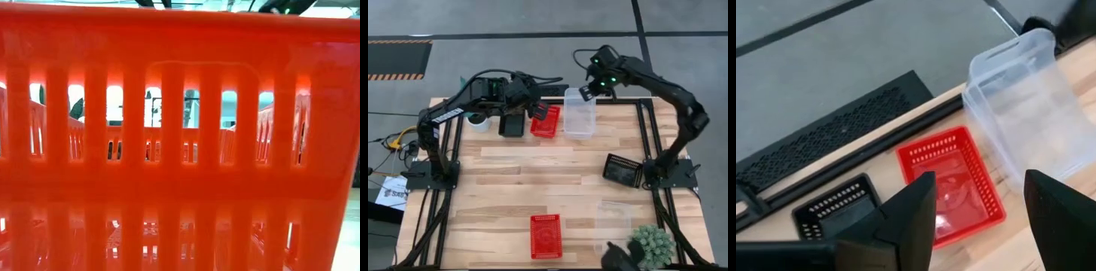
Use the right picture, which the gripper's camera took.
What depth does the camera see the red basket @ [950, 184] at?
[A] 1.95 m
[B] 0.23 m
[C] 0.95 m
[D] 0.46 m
D
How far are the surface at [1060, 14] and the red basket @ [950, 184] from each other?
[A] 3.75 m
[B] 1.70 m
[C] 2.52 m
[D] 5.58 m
B
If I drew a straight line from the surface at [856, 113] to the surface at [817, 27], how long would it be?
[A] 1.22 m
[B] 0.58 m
A
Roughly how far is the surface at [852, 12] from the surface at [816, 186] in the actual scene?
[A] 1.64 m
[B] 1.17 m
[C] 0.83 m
A
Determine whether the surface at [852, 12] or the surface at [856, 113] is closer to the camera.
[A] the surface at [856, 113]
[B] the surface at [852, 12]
A
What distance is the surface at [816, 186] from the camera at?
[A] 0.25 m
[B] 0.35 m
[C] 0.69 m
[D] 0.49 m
D
